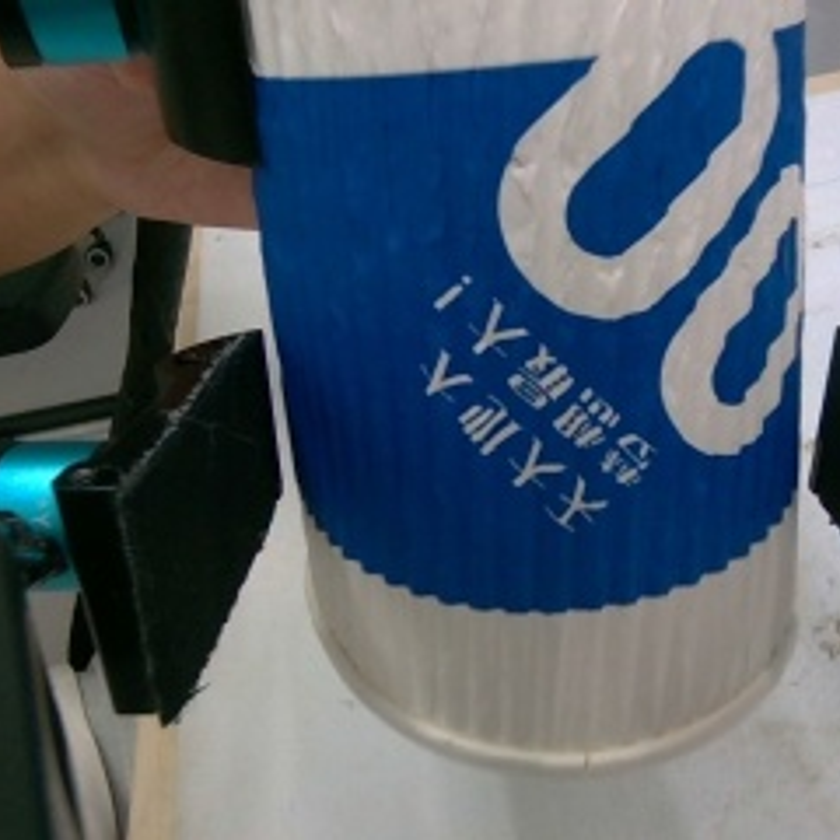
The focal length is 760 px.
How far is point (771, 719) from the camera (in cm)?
18.2
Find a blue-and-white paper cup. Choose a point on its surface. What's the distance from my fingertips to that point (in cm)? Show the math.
Where the fingertips would meet: at (545, 477), depth ~ 11.2 cm
Blue-and-white paper cup: at (530, 173), depth ~ 7.4 cm
Forward = object depth - fingertip depth = 7.4 - 11.2 = -3.8 cm
Right of the fingertips ~ -0.5 cm
Down from the fingertips ~ -3.3 cm
Distance = sqrt(forward**2 + right**2 + down**2) = sqrt((-3.8)**2 + (-0.5)**2 + (-3.3)**2) = 5.1 cm
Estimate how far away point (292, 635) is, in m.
0.218
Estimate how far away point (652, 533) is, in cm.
8.9
